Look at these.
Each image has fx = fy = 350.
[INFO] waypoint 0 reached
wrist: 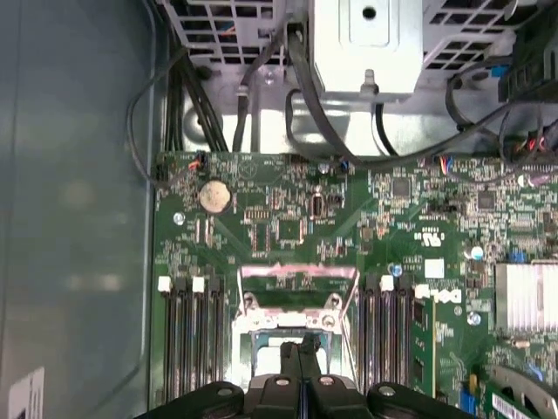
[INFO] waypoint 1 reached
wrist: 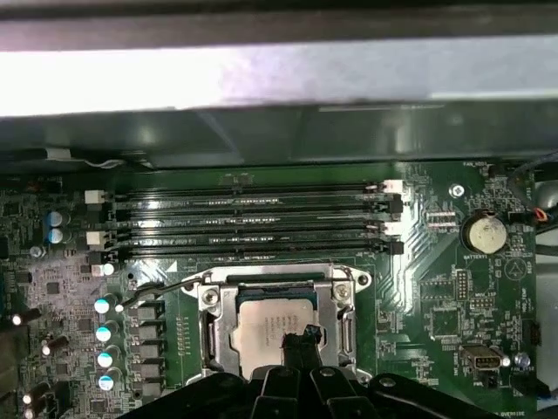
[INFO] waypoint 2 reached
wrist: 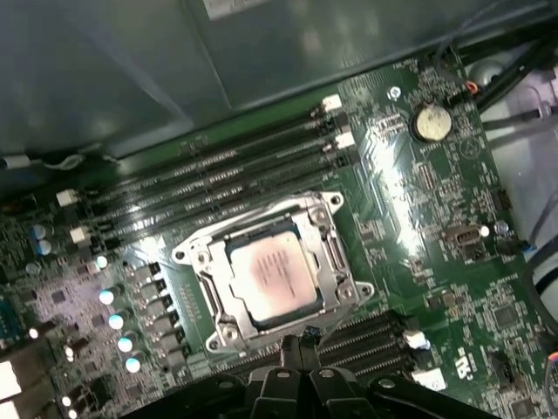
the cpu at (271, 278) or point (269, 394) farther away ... cpu at (271, 278)
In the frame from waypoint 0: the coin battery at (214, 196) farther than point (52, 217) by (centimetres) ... 10
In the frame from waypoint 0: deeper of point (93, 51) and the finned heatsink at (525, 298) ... finned heatsink at (525, 298)
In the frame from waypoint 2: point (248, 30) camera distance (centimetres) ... 11
